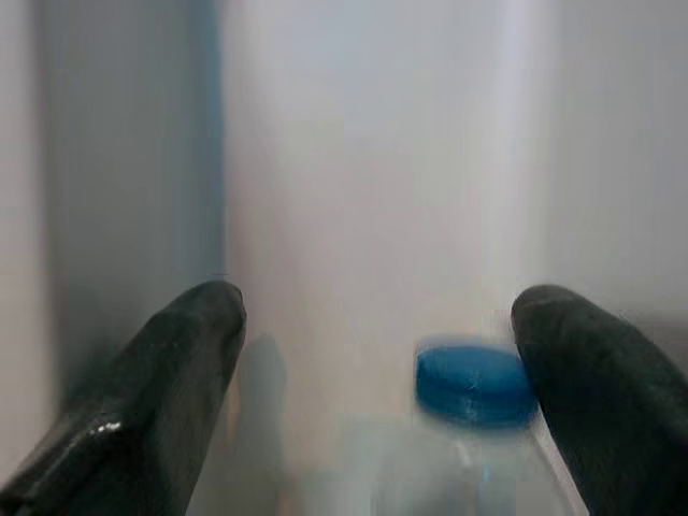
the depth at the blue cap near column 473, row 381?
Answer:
8.9 cm.
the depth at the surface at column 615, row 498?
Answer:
6.4 cm.
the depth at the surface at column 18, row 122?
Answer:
6.1 cm.
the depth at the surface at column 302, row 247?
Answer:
12.4 cm.
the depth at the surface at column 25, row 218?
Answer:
6.1 cm.
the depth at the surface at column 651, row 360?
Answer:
6.4 cm.
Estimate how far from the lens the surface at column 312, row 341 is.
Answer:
12.3 cm.
